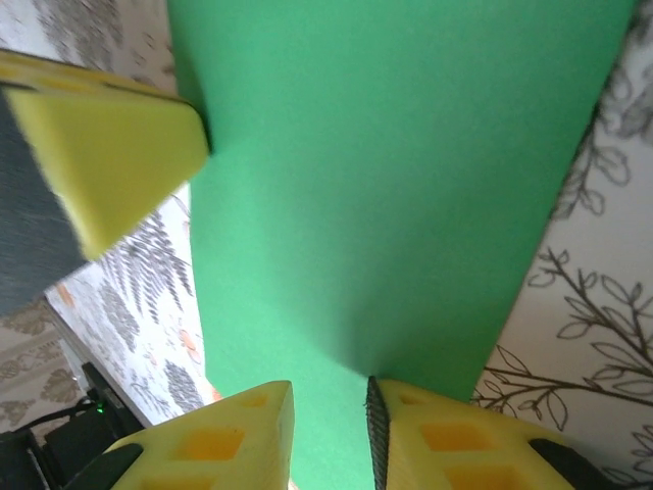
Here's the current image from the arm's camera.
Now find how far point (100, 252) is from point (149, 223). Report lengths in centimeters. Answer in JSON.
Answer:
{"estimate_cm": 7.9}
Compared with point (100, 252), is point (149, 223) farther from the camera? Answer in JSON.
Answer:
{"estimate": true}
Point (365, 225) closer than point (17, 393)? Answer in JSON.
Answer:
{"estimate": true}
